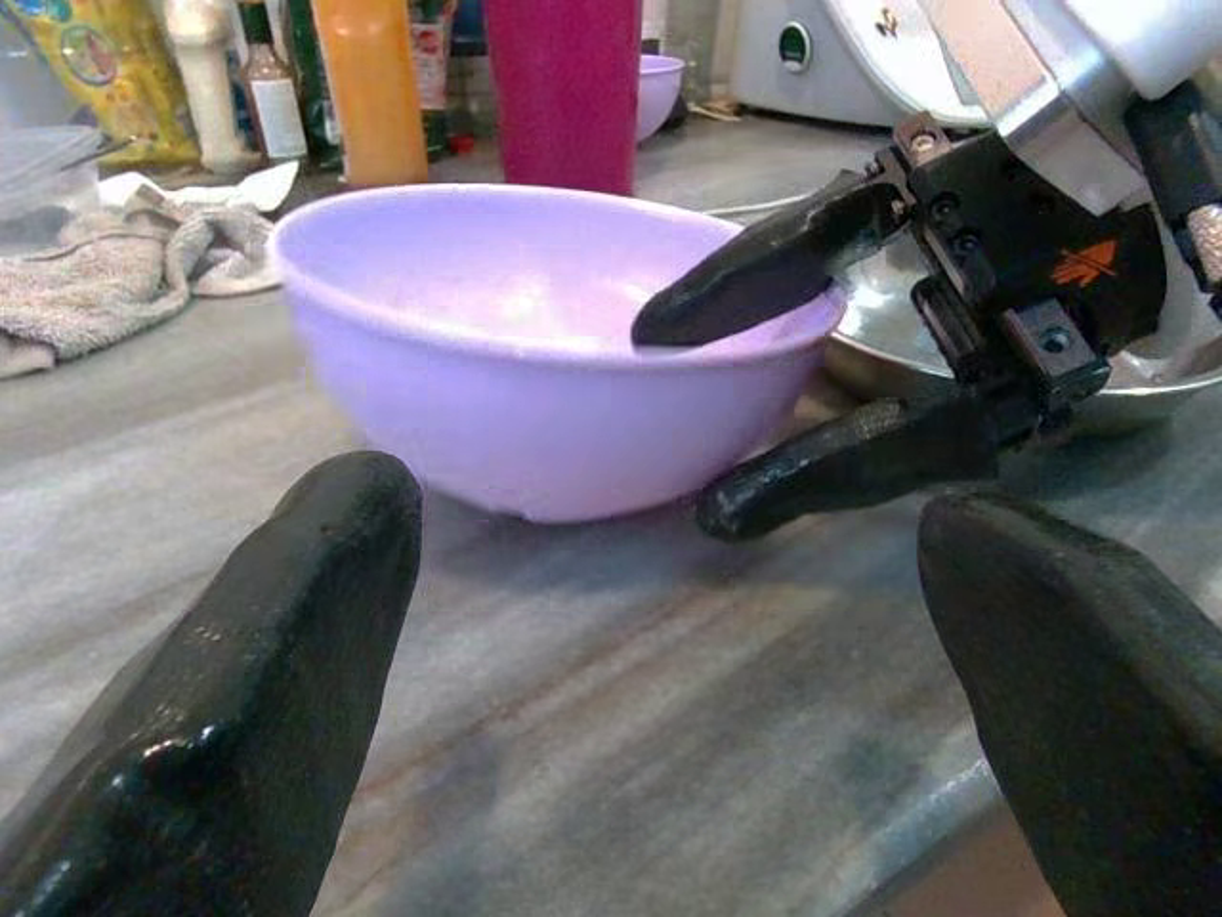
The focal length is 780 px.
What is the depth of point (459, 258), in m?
0.255
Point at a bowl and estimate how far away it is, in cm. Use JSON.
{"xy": [464, 314], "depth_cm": 25.5}
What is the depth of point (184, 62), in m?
0.499
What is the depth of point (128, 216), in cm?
35.1
